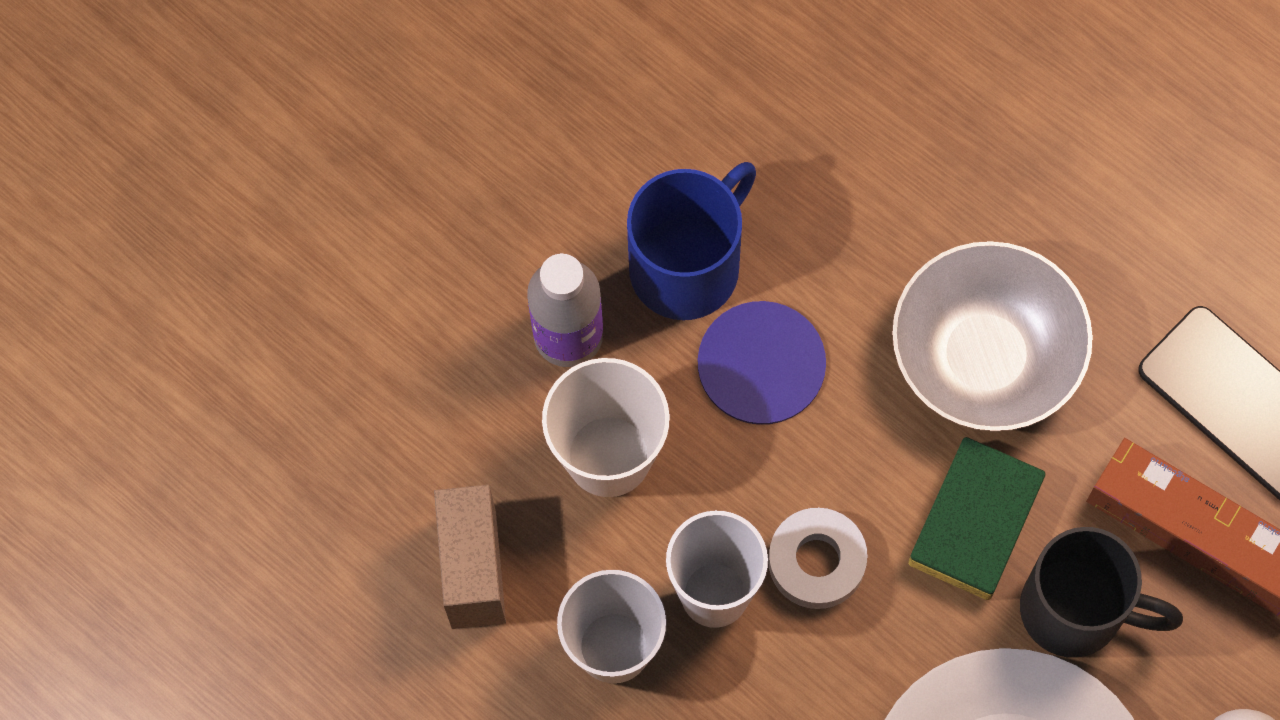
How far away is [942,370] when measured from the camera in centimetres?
203.6

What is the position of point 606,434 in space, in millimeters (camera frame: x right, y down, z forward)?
(-24, 54, 2025)

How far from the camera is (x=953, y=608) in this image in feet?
6.51

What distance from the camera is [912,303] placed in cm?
202.5

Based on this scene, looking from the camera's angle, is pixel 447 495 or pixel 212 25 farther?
pixel 212 25

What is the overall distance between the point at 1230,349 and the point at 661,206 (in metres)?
0.43

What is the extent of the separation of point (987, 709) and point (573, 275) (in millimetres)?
424

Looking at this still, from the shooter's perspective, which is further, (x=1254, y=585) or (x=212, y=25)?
(x=212, y=25)

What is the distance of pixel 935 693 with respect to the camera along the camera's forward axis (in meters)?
1.95

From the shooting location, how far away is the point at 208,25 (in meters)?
2.13

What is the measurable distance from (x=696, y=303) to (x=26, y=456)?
0.50 meters

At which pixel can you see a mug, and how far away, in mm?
(687,240), 2070 mm

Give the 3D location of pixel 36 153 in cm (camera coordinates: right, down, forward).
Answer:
(-45.8, -15.7, 210.3)

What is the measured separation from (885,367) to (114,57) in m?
0.64

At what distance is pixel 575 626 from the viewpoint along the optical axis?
1950 millimetres

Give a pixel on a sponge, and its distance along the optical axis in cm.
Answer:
[976,518], 198.0 cm

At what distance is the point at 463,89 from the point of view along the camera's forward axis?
2115 mm

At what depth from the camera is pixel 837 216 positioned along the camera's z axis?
2079 millimetres
